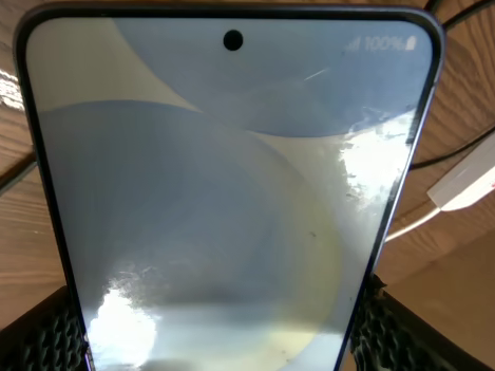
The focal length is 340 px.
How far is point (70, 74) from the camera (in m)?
0.061
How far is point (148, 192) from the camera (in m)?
0.073
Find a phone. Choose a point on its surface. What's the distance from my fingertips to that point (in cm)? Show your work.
Where the fingertips would meet: at (200, 305), depth ≈ 9.5 cm
Phone: at (224, 183), depth ≈ 7.2 cm
Ahead = object depth - fingertip depth = 7.2 - 9.5 = -2.3 cm
Right of the fingertips ≈ 0.5 cm
Down from the fingertips ≈ -3.4 cm
Straight-line distance = √(ahead² + right² + down²) = √((-2.3)² + 0.5² + (-3.4)²) = 4.1 cm
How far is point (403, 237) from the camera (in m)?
0.493
